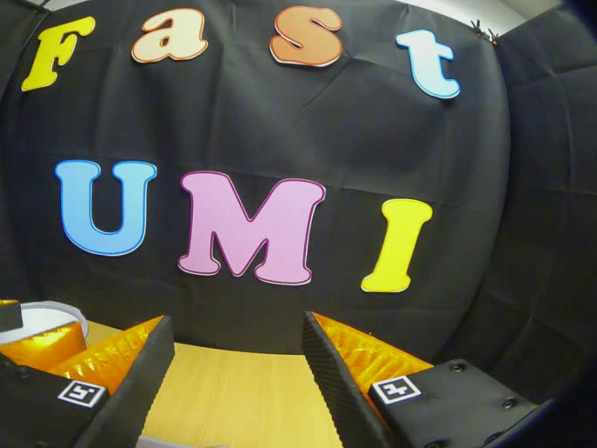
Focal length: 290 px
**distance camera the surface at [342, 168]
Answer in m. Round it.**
It's 0.53 m away.

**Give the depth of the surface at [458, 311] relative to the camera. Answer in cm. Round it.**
Roughly 70 cm.

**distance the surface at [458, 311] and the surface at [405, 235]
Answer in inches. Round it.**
Approximately 15 in.

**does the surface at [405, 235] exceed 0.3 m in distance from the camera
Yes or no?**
Yes

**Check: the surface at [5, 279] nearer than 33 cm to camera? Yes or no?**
No

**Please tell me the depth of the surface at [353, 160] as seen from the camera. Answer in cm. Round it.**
Maybe 53 cm.

